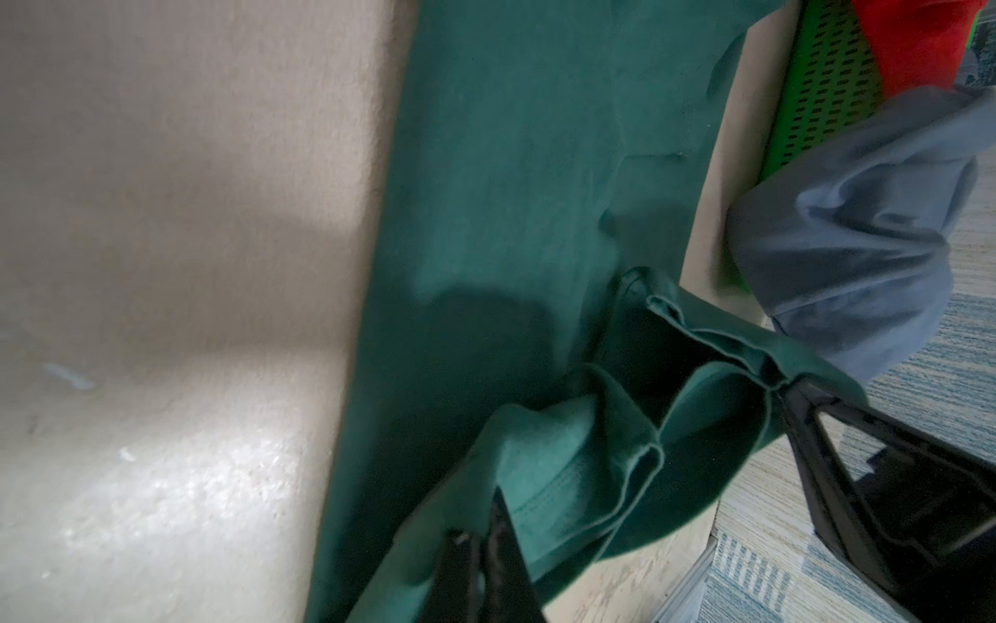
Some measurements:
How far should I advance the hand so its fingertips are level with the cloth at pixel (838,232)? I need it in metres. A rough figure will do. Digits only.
0.17
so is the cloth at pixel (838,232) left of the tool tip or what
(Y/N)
N
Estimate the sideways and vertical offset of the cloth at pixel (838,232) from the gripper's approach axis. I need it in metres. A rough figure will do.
right 0.25 / up 0.02
